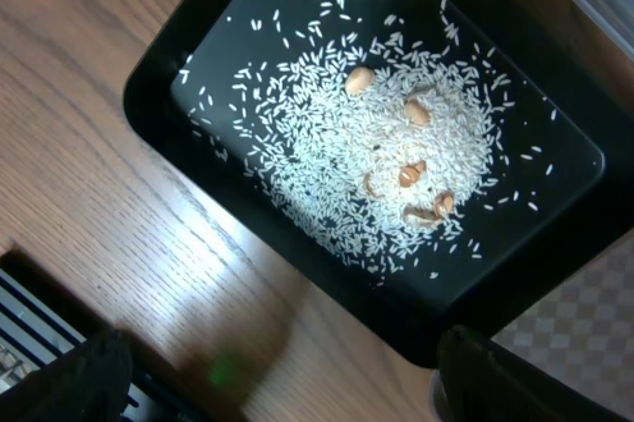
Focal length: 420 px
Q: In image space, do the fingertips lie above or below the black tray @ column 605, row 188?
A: In the image, the fingertips are below the black tray @ column 605, row 188.
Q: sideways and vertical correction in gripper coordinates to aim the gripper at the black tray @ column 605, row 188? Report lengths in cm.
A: Shift 20.2 centimeters to the right and 3.2 centimeters down.
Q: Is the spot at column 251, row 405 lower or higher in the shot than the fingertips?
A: The spot at column 251, row 405 is lower in the shot.
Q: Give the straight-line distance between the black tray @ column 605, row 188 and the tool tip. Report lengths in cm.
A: It's 26.2 centimeters.
